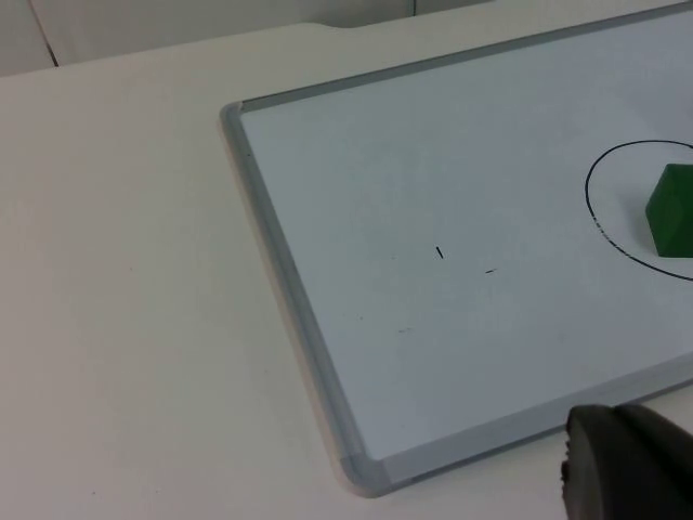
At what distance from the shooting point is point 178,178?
1.838ft

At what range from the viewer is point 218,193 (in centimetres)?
54.8

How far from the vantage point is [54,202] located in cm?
54.3

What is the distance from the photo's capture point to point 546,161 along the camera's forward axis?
1.840 ft

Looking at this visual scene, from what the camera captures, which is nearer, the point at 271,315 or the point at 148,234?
the point at 271,315

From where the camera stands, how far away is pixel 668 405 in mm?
418

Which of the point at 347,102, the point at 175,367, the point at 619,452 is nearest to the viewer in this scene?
the point at 619,452

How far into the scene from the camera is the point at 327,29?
0.71 metres

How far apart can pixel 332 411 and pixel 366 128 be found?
28.1 centimetres

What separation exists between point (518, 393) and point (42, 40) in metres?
0.56

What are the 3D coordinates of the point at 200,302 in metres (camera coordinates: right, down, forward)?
(-0.107, 0.022, 0.474)

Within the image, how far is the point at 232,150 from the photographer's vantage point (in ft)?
1.90

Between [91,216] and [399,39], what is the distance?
365mm

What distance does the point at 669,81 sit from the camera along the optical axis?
2.075ft

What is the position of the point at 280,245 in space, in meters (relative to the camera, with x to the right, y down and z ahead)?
(-0.053, -0.020, 0.506)

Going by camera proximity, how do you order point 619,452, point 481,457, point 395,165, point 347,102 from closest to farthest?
point 619,452 → point 481,457 → point 395,165 → point 347,102

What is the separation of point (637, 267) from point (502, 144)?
159 millimetres

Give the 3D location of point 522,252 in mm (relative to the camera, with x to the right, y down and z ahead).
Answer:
(128, -14, 496)

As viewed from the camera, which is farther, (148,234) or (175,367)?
(148,234)

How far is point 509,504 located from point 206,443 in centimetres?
18.1

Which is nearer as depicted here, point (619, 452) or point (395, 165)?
point (619, 452)

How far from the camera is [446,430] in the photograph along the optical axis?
1.329 feet

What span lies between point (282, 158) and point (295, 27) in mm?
219
